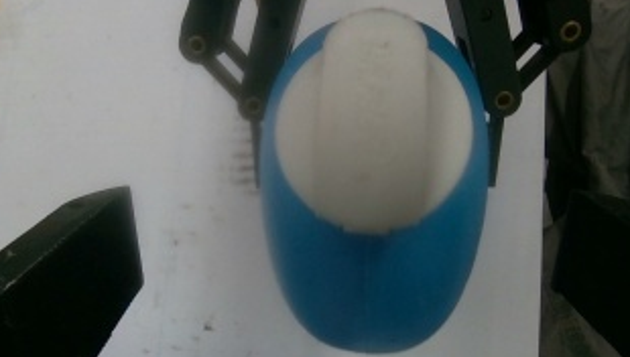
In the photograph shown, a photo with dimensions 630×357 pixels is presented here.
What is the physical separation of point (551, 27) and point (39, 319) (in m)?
0.117

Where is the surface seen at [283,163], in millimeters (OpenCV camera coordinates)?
(-5, -3, 74)

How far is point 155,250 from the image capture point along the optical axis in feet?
1.223

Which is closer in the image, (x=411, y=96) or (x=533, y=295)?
(x=411, y=96)

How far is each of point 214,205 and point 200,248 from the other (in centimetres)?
3.8

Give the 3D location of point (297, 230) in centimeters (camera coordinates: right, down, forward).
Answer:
(-0.3, 0.9, 8.1)

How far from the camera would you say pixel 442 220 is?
77mm

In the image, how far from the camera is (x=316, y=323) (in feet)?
0.361

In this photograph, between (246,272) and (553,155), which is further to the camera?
(553,155)

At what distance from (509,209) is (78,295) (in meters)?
0.331

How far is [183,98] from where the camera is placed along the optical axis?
1.282 ft

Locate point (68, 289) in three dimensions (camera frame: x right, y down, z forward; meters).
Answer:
(-0.048, 0.022, 0.083)

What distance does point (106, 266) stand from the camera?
96mm

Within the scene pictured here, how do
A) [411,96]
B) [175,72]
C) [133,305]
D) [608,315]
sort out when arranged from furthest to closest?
[175,72]
[133,305]
[608,315]
[411,96]

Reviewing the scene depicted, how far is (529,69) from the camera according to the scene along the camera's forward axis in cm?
11.1

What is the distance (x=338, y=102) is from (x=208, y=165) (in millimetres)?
329

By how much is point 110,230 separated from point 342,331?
0.060 metres

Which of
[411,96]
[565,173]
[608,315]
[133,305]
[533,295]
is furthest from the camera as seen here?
[565,173]

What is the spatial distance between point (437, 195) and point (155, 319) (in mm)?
350

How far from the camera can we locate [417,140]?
6.5 centimetres

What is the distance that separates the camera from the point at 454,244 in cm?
8.2

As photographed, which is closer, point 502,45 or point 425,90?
point 425,90

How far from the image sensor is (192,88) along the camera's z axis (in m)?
0.392
